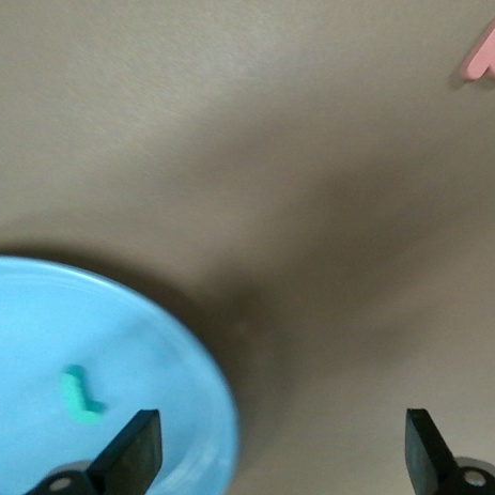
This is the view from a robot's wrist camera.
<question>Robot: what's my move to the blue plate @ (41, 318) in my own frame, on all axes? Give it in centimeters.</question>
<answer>left 12.2 cm, then up 3.1 cm, then forward 3.9 cm</answer>
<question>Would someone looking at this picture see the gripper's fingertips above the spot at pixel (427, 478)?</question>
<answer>yes</answer>
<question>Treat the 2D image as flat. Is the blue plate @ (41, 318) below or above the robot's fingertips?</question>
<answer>above</answer>
